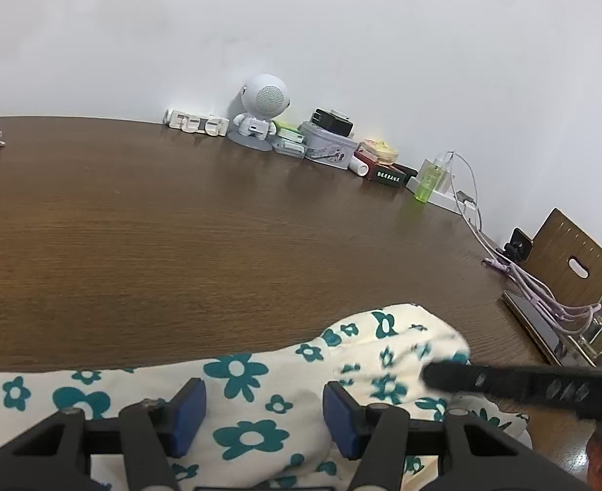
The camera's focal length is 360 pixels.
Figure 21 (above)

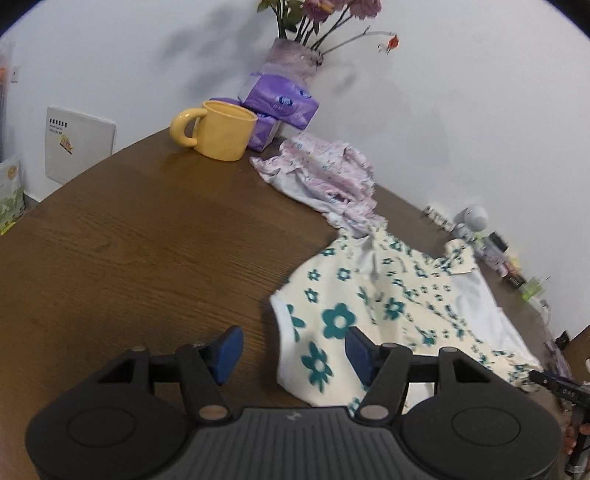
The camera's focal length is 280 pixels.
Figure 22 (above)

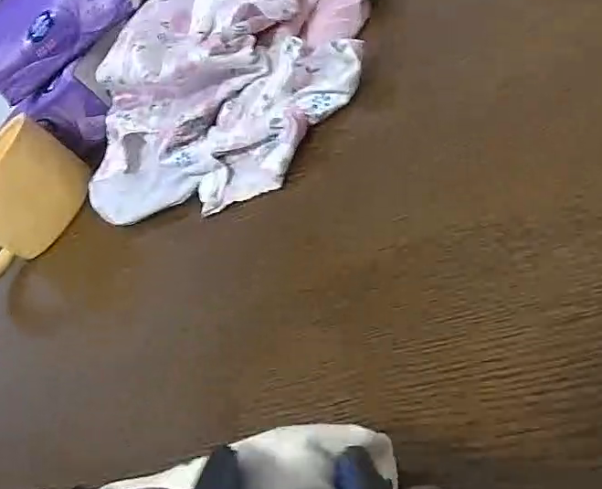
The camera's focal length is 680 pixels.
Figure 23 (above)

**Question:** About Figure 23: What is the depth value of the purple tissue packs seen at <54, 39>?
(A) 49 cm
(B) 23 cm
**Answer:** (A)

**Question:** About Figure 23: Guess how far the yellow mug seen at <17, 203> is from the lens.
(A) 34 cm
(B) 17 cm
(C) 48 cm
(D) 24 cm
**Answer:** (C)

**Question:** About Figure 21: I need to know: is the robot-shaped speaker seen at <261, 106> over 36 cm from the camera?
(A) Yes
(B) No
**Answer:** (A)

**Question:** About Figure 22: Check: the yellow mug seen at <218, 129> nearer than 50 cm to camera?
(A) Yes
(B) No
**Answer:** (A)

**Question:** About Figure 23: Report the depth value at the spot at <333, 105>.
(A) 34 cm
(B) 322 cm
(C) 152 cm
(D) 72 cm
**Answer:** (A)

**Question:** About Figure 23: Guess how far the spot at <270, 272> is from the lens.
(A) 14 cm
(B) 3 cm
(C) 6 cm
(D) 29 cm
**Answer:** (D)

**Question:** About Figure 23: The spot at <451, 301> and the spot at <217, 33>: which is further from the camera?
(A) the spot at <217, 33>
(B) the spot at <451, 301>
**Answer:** (A)

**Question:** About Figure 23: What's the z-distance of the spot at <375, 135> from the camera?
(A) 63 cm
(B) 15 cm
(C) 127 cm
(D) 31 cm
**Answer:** (D)

